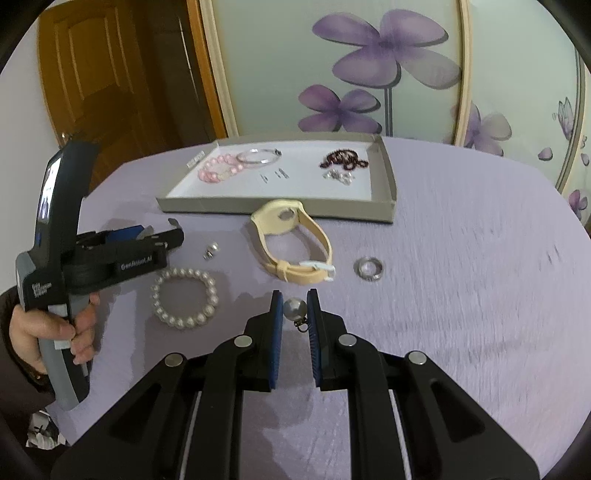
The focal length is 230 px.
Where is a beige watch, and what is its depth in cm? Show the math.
Pixel: (277, 217)
Edges: (283, 200), (303, 284)
Span in the image = √((303 - 283)² + (284 - 200)²) = 86 px
True span ≈ 7.4 cm
Depth = focal length × true span / span in the image = 230 × 7.4 / 86 = 19.8 cm
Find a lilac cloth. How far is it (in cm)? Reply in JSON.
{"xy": [485, 254], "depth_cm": 17.1}
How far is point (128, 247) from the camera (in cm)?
12.6
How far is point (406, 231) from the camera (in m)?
0.207
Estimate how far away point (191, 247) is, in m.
0.226
